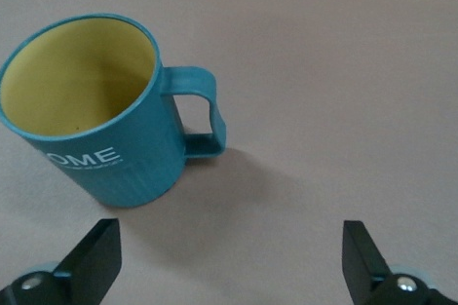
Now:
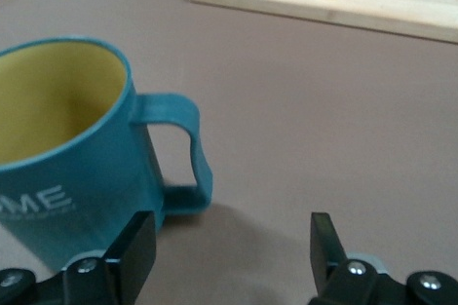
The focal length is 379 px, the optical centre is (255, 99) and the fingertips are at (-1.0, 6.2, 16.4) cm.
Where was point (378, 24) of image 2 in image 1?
out of view
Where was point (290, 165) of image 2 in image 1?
[293, 114]
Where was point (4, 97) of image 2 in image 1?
[49, 68]
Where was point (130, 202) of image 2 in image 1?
[161, 153]
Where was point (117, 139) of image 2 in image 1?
[151, 109]
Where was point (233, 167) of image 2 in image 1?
[243, 116]
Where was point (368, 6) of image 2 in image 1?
out of view
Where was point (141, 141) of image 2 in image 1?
[169, 107]
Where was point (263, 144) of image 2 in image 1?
[269, 95]
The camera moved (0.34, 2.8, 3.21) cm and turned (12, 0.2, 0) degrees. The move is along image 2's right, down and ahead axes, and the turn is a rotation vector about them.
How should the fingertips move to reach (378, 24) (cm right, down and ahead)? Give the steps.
In image 1: out of view, so can't triangulate
Depth ≈ 34.4 cm
Right of the camera = (x − centre x) × depth ÷ focal length = (378 − 255) × 34.4 ÷ 379 = 11.2 cm
Down from the camera = (y − centre y) × depth ÷ focal length = (24 − 99) × 34.4 ÷ 379 = -6.8 cm
From the fingertips = (right, down, depth) − fingertips = (11.2, -6.8, 34.4) − (-1.0, 6.2, 16.4) = (12.2, -13.0, 18.0) cm
Would the fingertips close on that exact spot? no
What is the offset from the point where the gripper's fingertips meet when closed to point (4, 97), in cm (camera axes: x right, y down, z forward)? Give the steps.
In image 1: (49, 68)
Lens distortion: small
With the camera's turn undone = (49, 68) rotated by (-12, -0.2, 0) degrees = (46, 148)
Disparity in y = 148 − 97 = 51 px
Pixels from centre = 148 − 99 = 49 px
Depth = (focal length × move down − pixels from centre × move ahead) ÷ disparity = (379 × 2.8 − 49 × 3.21) ÷ 51 = (1061.2 − 157.29) ÷ 51 = 903.91 ÷ 51 = 17.7 cm
Right of the camera ≈ -11.9 cm
Down from the camera ≈ -0.1 cm
From the fingertips = (right, down, depth) − fingertips = (-11.9, -0.1, 17.7) − (-1.0, 6.2, 16.4) = (-10.9, -6.3, 1.3) cm
Would the fingertips close on that exact spot? no
